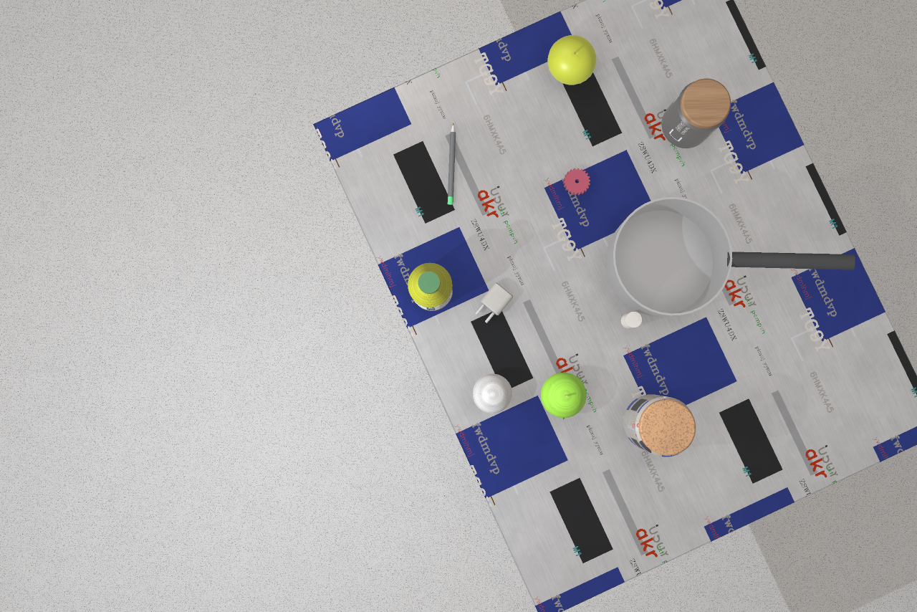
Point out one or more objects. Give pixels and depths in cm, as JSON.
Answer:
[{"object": "gear", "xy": [577, 177], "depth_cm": 155.2}, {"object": "pen", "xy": [451, 165], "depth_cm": 155.6}]

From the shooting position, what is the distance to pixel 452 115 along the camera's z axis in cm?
157.0

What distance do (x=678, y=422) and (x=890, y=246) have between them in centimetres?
108.6

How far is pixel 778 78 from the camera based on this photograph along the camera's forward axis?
2.26 meters

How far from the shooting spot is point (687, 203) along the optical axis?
58.13 inches

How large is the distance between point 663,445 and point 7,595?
1.54 metres

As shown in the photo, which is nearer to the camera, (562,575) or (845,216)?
(562,575)

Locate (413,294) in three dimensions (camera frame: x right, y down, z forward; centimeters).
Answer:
(-6.3, -1.6, 144.2)

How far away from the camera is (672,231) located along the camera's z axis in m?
1.55

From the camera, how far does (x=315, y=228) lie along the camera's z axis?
2245mm

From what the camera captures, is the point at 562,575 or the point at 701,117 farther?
the point at 562,575

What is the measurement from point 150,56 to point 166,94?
9.1 centimetres

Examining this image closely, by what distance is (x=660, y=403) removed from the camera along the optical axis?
1.41 meters

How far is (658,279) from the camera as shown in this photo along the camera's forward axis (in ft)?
5.09

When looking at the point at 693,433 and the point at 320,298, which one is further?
the point at 320,298

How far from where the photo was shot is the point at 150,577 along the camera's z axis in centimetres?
220.5

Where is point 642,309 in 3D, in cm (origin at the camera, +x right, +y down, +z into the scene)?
(26.8, 0.6, 149.7)

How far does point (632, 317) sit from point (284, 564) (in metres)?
1.09
